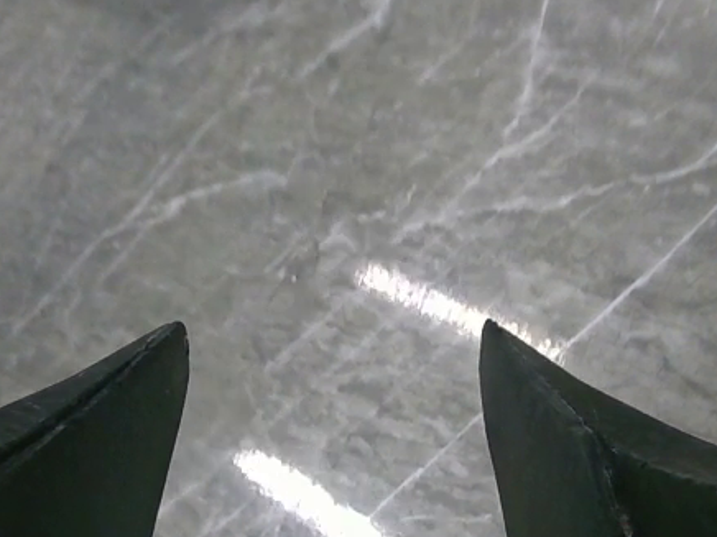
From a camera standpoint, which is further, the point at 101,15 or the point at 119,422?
the point at 101,15

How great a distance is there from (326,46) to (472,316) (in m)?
0.225

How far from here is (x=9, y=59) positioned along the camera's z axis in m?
0.612

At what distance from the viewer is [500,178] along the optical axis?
1.210ft

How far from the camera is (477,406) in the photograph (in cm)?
33.5

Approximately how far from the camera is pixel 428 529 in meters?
0.326

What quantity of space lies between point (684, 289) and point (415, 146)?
0.173 m

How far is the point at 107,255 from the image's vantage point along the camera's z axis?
47.6cm

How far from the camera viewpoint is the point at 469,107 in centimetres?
39.1

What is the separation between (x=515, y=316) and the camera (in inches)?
13.44

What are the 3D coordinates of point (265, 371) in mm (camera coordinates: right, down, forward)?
(-56, 63, 392)

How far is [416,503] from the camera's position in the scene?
333 mm

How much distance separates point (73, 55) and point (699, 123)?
508 mm

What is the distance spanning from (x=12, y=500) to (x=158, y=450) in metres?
0.053

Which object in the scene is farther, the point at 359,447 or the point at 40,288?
the point at 40,288

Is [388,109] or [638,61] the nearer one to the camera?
[638,61]

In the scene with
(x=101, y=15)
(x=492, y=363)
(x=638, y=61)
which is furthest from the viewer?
(x=101, y=15)

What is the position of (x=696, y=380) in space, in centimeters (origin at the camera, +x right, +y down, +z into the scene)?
(15.6, 5.2, 29.9)

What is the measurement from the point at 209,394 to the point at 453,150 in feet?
0.696

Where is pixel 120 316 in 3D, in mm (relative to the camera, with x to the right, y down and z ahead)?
(-167, 33, 453)

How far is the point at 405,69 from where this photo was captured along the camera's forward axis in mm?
419

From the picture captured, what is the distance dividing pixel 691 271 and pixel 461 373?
0.124 m

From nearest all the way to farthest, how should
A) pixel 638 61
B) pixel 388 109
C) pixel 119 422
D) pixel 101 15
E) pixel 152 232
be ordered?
1. pixel 119 422
2. pixel 638 61
3. pixel 388 109
4. pixel 152 232
5. pixel 101 15
